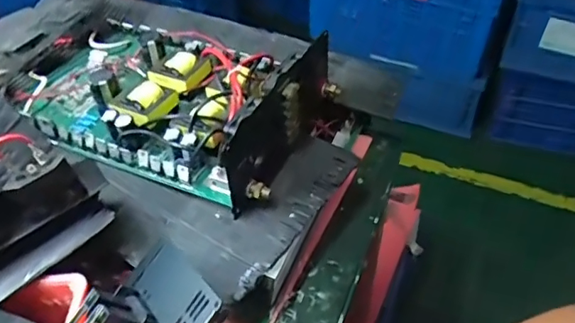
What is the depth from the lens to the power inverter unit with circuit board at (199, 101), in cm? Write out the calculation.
Edge pixels: (21, 107), (340, 125)
Real span across the view ≈ 31.0 cm
Apparent span = √((340 − 21)² + (125 − 107)²) = 320 px
Focal length ≈ 520 px
Distance = focal length × real span ÷ apparent span = 520 × 31.0 ÷ 320 = 50.4 cm
